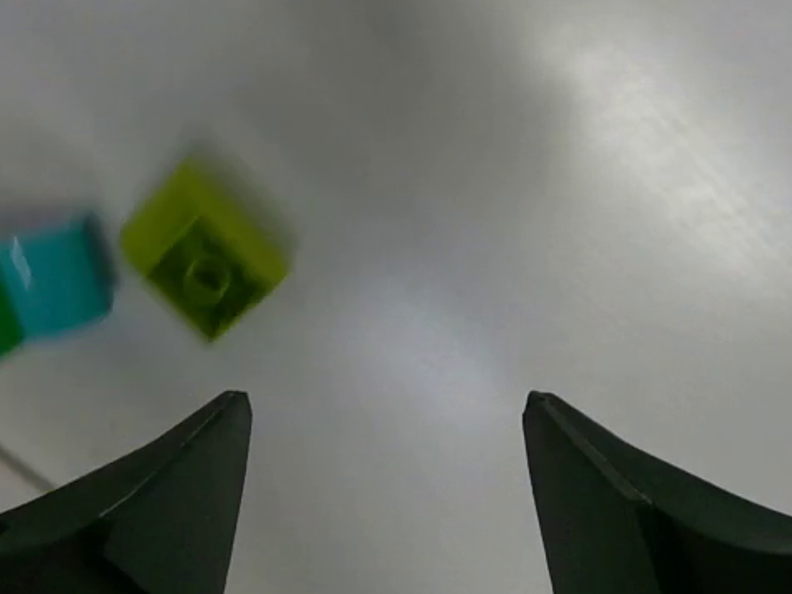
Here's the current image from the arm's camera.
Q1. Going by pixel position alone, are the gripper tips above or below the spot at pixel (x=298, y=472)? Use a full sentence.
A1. In the picture, the gripper tips are above the spot at pixel (x=298, y=472).

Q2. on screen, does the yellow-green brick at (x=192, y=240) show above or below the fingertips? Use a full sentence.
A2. In the picture, the yellow-green brick at (x=192, y=240) is above the fingertips.

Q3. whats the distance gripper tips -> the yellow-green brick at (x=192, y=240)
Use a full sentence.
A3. From the end effector fingertips to the yellow-green brick at (x=192, y=240) it is 9.0 centimeters.

